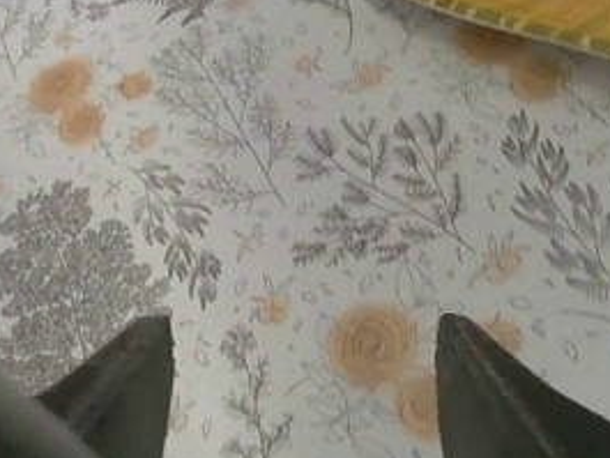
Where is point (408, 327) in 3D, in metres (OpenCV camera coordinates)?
(0.046, 0.044, 0.401)

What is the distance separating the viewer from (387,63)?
489 millimetres

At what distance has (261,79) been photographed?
511 mm

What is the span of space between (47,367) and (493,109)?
0.842 feet

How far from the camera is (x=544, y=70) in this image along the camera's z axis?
0.454 metres

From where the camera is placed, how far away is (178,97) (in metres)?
0.524

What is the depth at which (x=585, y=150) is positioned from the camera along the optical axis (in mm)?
421

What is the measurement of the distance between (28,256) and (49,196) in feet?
0.129

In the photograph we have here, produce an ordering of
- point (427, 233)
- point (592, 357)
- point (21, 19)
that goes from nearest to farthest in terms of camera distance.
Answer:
point (592, 357) < point (427, 233) < point (21, 19)

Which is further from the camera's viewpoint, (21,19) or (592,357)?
(21,19)

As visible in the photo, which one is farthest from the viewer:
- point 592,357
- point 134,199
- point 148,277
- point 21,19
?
point 21,19

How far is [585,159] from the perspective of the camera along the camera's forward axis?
1.372 ft

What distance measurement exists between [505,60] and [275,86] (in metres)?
0.127

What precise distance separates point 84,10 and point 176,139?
15.1cm

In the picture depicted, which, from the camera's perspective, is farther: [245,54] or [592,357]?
[245,54]

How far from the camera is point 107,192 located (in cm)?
50.2

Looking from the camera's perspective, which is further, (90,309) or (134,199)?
(134,199)

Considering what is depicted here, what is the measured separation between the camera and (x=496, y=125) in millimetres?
445

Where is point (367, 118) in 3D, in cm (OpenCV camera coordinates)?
(3.2, -5.8, 47.2)

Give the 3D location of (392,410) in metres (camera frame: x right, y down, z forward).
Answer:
(0.037, 0.077, 0.383)

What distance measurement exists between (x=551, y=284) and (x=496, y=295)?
0.079ft

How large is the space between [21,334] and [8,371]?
0.068ft

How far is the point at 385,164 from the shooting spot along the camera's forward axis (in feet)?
1.486
